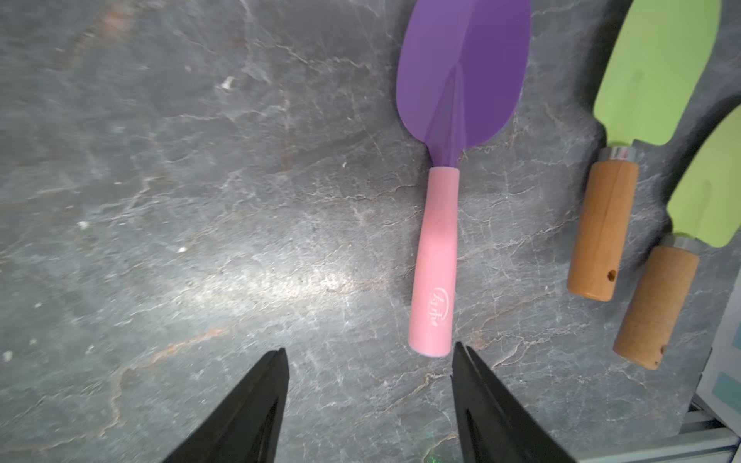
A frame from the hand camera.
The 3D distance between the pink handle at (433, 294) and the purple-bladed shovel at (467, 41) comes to 13 centimeters.
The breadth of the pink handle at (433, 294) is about 2 centimeters.
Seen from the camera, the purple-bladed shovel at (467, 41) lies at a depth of 14 centimeters.
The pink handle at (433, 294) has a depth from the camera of 15 centimeters.
